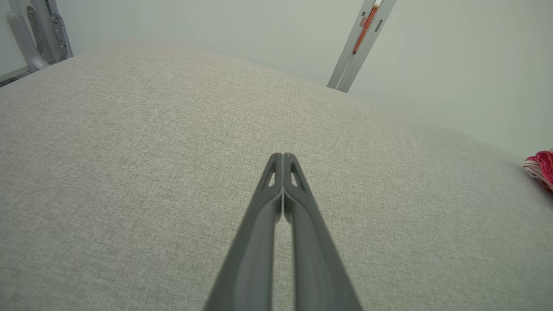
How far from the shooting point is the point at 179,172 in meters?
0.188

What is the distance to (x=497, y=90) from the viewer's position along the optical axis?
0.694 m

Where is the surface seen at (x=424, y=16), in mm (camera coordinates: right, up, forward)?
(430, 381, 590)

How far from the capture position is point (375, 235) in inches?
7.67

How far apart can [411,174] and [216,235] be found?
0.250 m

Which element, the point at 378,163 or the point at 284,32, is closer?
the point at 378,163

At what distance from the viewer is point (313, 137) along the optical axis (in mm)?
273

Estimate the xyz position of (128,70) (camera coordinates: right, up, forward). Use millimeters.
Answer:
(-209, 108, 289)

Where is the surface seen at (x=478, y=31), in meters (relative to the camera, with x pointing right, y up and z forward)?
(0.604, 0.346, 0.595)

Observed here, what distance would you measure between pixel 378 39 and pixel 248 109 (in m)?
0.582

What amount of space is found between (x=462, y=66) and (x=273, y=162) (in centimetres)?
87.1

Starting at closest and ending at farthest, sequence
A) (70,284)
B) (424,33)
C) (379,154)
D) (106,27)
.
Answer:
(70,284), (379,154), (424,33), (106,27)

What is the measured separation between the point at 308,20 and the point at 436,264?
67.6 cm

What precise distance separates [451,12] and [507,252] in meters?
0.664

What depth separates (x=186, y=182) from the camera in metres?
0.183

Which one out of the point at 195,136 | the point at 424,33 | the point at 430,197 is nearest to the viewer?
the point at 195,136

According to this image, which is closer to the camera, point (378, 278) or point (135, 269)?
point (135, 269)

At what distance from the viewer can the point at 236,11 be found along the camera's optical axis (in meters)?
0.646

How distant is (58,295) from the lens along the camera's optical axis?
0.116 metres

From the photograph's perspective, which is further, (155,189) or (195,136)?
(195,136)

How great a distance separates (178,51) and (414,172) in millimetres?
430

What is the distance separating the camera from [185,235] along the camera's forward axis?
155mm

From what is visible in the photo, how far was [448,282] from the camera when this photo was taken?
0.181m
